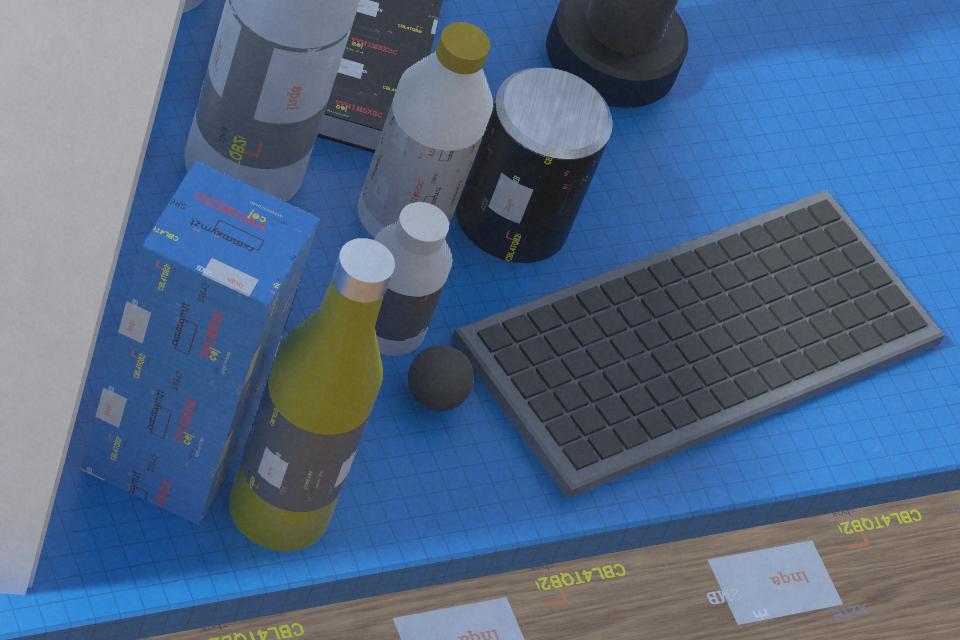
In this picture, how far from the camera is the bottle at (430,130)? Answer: 1.99 metres.
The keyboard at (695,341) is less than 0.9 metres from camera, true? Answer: Nope.
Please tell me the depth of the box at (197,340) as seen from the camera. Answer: 1.79 metres.
